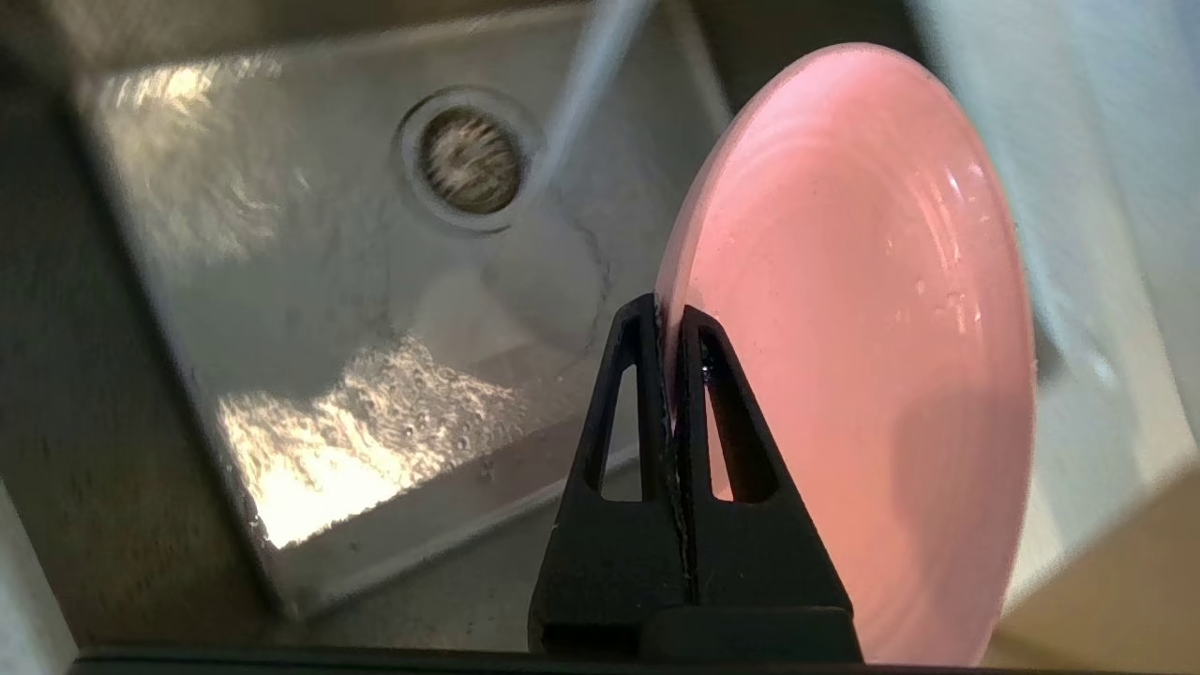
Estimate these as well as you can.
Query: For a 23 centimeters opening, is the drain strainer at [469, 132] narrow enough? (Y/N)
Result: Y.
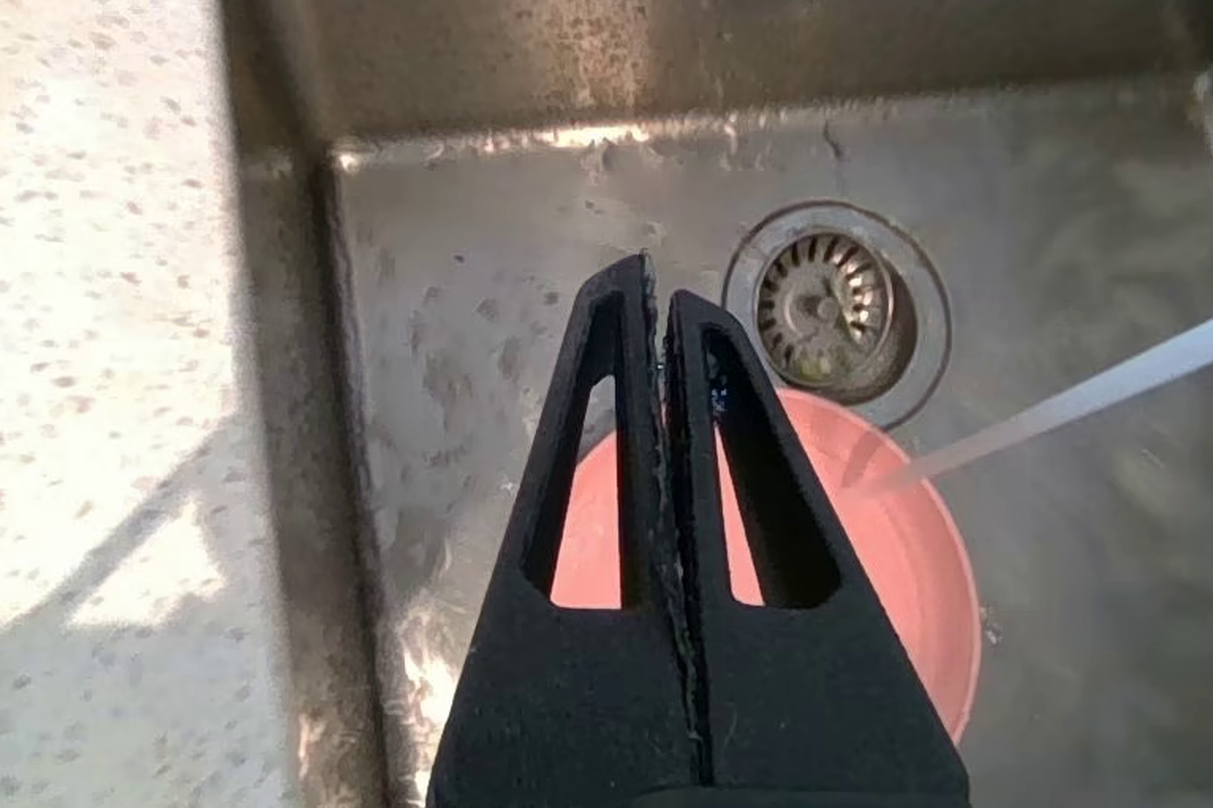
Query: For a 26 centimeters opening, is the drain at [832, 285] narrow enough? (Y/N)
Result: Y.
